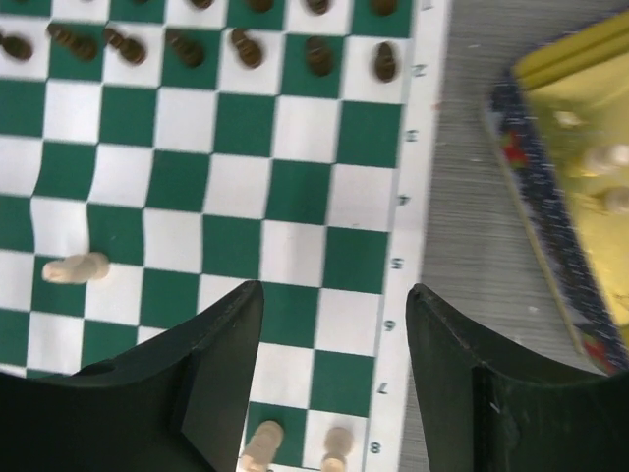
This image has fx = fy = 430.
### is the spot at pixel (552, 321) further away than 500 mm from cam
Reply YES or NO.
NO

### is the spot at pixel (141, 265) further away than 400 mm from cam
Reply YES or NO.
NO

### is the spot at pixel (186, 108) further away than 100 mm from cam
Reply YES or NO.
YES

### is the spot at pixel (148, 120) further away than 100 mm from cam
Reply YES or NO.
YES

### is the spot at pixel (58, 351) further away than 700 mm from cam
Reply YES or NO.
NO

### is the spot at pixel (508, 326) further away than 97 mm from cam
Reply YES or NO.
YES

